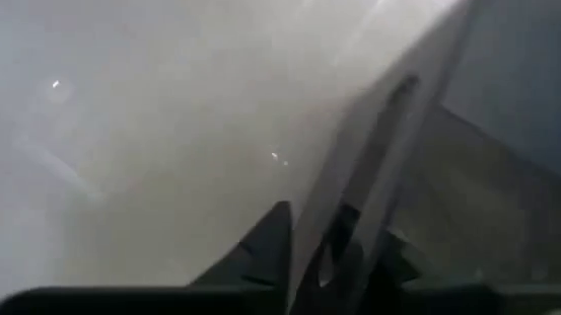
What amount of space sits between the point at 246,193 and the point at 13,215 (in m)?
0.076

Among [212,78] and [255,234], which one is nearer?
[255,234]

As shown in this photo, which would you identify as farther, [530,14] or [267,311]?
[530,14]

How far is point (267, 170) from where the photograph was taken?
125mm

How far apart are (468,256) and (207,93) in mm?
125

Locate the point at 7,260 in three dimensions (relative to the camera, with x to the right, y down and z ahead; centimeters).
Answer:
(-8.9, 3.4, 10.9)

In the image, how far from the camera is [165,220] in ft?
0.391

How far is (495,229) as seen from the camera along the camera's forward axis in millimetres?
139

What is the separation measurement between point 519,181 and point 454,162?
0.033m

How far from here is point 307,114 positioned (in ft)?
0.423

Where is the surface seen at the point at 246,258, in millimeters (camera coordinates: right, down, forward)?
(-7, 21, 67)

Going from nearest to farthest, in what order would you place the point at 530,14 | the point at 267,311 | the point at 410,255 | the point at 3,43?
the point at 267,311, the point at 410,255, the point at 3,43, the point at 530,14

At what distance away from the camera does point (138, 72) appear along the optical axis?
0.396 feet

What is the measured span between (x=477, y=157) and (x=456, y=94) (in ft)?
0.094

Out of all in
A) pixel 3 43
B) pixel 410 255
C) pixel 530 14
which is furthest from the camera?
pixel 530 14

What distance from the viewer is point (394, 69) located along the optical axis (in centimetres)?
13.3

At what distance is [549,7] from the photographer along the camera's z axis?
0.495 ft

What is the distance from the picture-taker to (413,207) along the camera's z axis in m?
0.135

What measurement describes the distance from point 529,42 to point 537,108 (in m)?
0.031

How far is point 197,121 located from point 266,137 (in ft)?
0.086

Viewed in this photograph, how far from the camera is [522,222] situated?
142mm

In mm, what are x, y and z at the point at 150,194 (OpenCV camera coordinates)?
(-46, 13, 119)
